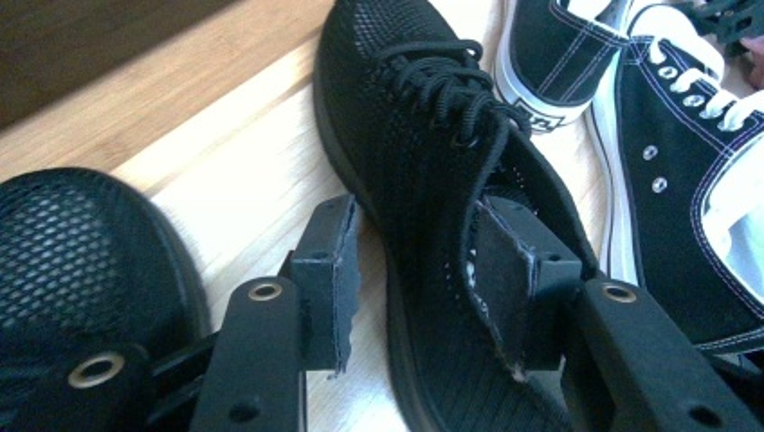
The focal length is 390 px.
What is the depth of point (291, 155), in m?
0.234
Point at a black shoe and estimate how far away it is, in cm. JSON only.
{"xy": [100, 279], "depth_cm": 13.9}
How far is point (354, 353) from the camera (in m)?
0.199
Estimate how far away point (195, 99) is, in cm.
23.1
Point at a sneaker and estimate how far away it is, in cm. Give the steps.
Location: (561, 44)
Endpoints: (494, 66), (608, 66)
Apparent size = 608 - 494 = 114 px
True size ≈ 6.8 cm
Depth = focal length * true size / apparent size = 390 * 6.8 / 114 = 23.3 cm
